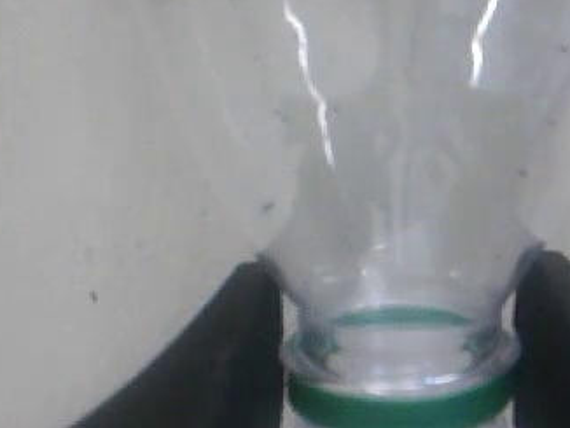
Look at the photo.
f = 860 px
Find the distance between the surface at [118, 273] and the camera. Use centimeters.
16.0
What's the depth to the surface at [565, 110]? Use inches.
5.1
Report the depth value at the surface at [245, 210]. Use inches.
5.8
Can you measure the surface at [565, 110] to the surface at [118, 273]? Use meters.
0.083
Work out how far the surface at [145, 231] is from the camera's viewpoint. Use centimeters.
15.6
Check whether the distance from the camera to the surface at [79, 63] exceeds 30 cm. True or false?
false
